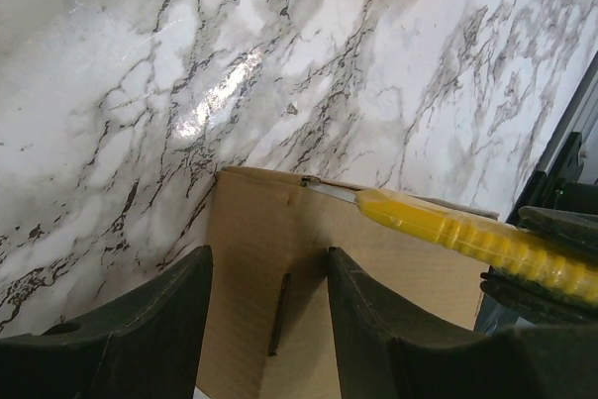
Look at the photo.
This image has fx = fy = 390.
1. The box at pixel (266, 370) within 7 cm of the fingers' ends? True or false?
True
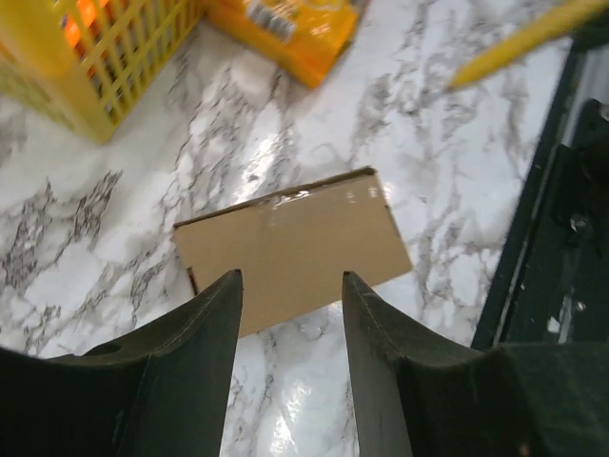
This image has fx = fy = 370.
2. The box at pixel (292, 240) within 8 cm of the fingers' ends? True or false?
False
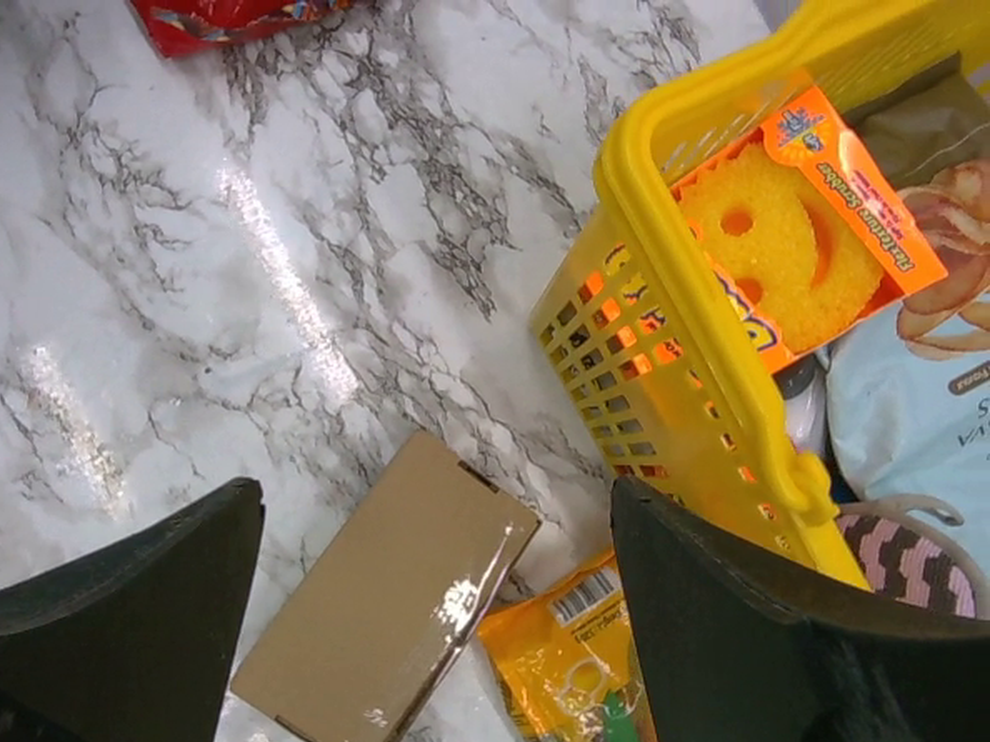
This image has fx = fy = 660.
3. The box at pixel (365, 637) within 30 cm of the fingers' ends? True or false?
True
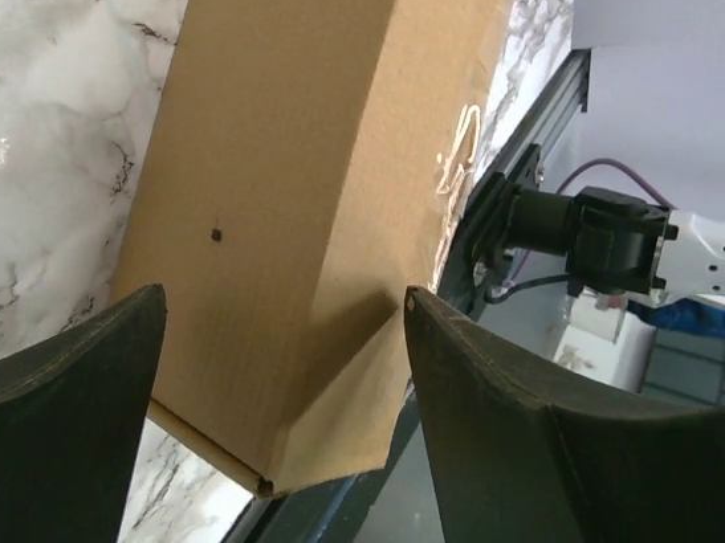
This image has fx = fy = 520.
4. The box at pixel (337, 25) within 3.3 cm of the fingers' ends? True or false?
False
